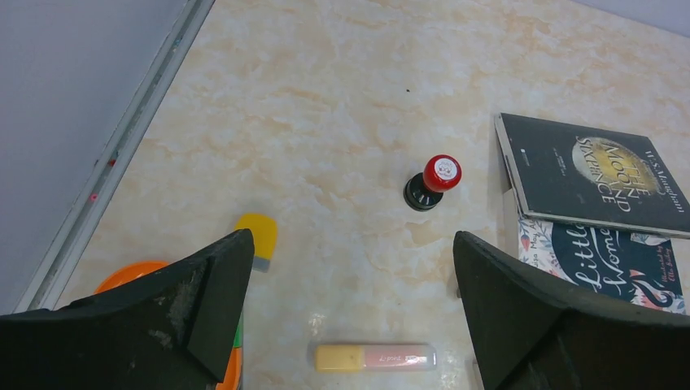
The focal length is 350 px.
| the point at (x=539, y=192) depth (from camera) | 0.38 m. |
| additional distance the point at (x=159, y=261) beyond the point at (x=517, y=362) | 0.25 m. |
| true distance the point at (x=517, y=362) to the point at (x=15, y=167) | 0.41 m. |
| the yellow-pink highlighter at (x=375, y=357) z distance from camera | 0.33 m. |
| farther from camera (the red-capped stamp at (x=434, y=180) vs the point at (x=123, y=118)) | The point at (x=123, y=118). |
